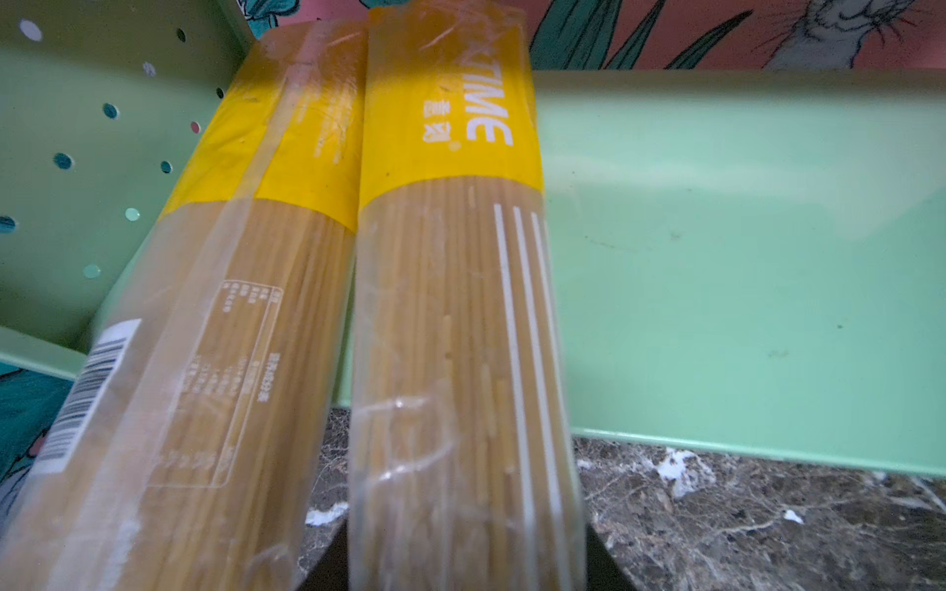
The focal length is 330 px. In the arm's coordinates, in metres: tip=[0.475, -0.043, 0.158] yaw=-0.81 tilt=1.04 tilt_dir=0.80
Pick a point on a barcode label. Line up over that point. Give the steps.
Barcode label: at (106, 353)
Going straight down, the gripper lands at: (461, 478)
Error right in the picture ≈ -0.110 m
Error up in the picture ≈ 0.031 m
Picture right, in the arm's axes = (cos(yaw), sin(yaw)) = (cos(-0.81), sin(-0.81)) = (0.689, -0.724)
Picture up, in the arm's axes = (-sin(yaw), cos(yaw)) = (0.724, 0.689)
Move = error right · picture right + error up · picture up = -0.110 · (0.689, -0.724) + 0.031 · (0.724, 0.689) = (-0.053, 0.101) m
Goal = tip + move = (0.475, -0.043) + (-0.053, 0.101) = (0.422, 0.058) m
Distance to move = √((-0.053)² + 0.101²) = 0.114 m
Lined up before the move (within 0.02 m)? 0.114 ≥ 0.02, so no
